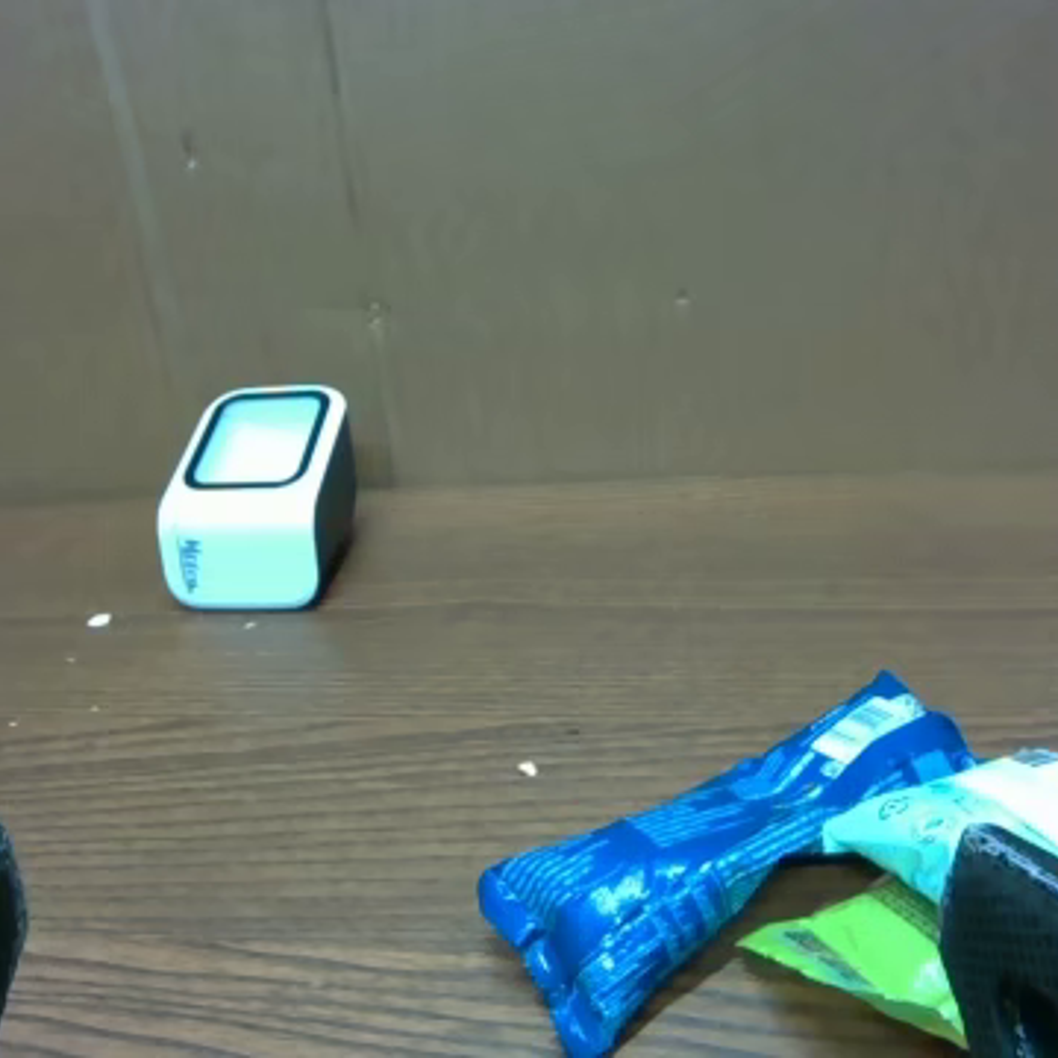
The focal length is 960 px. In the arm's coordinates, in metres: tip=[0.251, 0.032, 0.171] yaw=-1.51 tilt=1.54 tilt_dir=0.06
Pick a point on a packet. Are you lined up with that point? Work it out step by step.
Packet: pixel (612, 900)
Where the gripper would land if lowered vertically: below the image
Offset right in the image: about 0.025 m
Offset up in the image: about 0.133 m
Image right, in the arm's axes = (cos(yaw), sin(yaw)) = (cos(-1.51), sin(-1.51)) = (0.061, -0.998)
Image up, in the arm's axes = (-sin(yaw), cos(yaw)) = (0.998, 0.061)
Move = offset right * image right + offset up * image up = 0.025 * (0.061, -0.998) + 0.133 * (0.998, 0.061) = (0.134, -0.017) m
Target = tip + move = (0.251, 0.032) + (0.134, -0.017) = (0.385, 0.015) m
Length of the move = sqrt(0.134^2 + (-0.017)^2) = 0.135 m
Lined up (within 0.02 m)? 0.135 >= 0.02, so no
